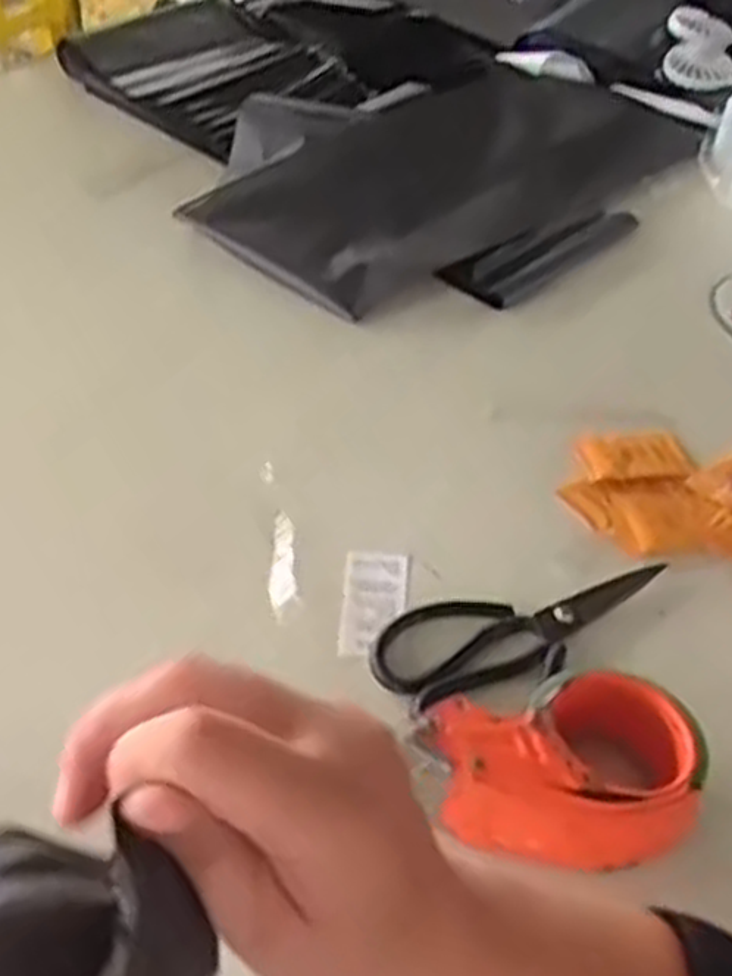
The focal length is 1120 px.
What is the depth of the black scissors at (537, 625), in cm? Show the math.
Edge pixels: (370, 653), (666, 566)
Actual span across the line of sight ≈ 19.7 cm
Apparent span = sqrt((666 - 370)^2 + (653 - 566)^2) = 309 px
Distance from the camera = focal length * actual span / apparent span = 1120 * 19.7 / 309 = 71.4 cm
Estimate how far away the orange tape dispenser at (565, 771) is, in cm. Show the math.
Edge pixels: (421, 737), (703, 737)
Actual span across the line of sight ≈ 15.4 cm
Apparent span = 703 - 421 = 282 px
Distance from the camera = focal length * actual span / apparent span = 1120 * 15.4 / 282 = 61.2 cm
